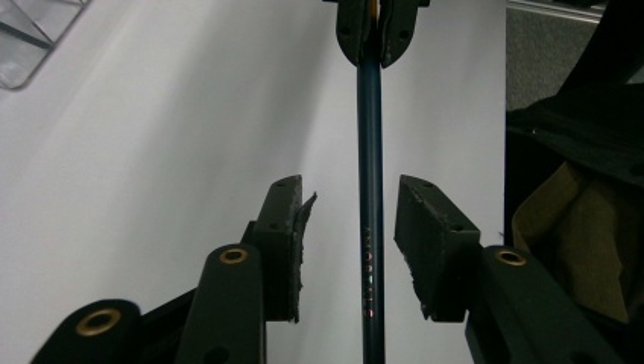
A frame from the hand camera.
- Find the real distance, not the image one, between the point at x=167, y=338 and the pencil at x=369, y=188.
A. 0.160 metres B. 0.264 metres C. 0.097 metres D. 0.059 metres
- D
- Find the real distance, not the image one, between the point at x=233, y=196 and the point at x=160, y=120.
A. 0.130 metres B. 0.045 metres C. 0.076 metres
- C
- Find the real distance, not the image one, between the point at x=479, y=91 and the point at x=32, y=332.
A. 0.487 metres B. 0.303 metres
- B
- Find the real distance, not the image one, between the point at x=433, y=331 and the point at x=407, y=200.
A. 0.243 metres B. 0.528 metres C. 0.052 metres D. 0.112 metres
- D
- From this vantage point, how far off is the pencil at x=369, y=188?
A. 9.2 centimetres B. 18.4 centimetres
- A
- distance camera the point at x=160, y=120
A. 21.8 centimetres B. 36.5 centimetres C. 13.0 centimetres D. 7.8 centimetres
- A
